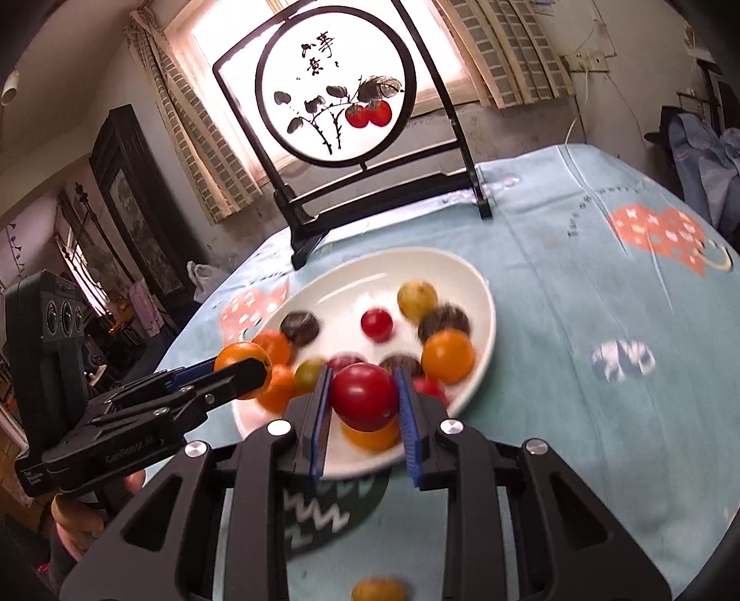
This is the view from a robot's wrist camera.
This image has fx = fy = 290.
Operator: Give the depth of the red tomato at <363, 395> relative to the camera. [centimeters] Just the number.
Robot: 10.5
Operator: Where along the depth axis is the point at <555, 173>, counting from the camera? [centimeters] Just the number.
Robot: 37.1
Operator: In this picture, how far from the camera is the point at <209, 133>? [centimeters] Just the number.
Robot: 95.0
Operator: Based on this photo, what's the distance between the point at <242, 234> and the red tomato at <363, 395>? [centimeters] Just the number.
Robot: 151.3
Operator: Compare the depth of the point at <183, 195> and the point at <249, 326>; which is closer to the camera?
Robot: point at <249, 326>
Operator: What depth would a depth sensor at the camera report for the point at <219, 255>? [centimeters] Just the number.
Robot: 151.6
